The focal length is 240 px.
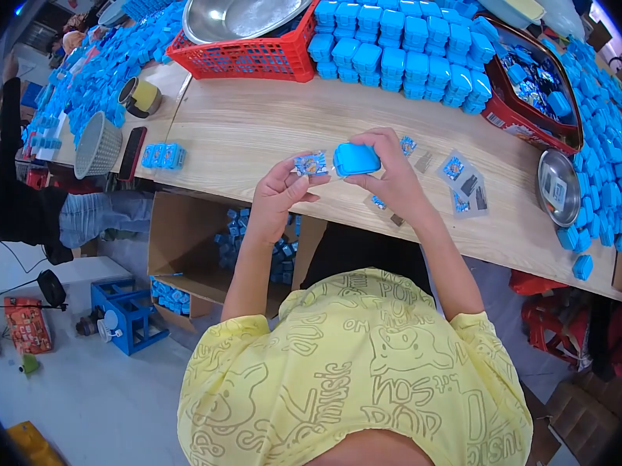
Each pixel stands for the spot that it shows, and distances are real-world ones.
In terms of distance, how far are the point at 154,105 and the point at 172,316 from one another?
1062 mm

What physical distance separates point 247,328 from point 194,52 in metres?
0.603

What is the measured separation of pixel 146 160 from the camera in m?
0.477

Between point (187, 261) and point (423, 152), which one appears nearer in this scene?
point (423, 152)

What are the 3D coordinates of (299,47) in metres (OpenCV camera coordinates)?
(-0.022, -0.345, 0.343)

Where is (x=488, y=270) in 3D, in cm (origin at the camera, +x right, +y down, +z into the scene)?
(91.1, 19.4, 97.0)

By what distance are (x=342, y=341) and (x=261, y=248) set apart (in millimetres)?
173

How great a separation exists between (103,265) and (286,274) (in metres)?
1.299

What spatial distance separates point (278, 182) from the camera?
31.8 cm

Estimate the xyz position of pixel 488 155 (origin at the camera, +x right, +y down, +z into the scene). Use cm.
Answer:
(36.1, -15.8, 36.9)

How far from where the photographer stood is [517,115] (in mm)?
293

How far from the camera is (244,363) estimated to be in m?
0.227

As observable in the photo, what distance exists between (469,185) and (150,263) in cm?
104.5

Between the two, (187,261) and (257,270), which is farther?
(187,261)

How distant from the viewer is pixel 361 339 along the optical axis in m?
0.264

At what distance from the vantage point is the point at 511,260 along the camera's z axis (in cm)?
34.7

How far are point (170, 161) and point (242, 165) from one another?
0.179m

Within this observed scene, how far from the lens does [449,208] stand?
383 mm

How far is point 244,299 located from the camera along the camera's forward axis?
368 mm

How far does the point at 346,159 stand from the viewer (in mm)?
294
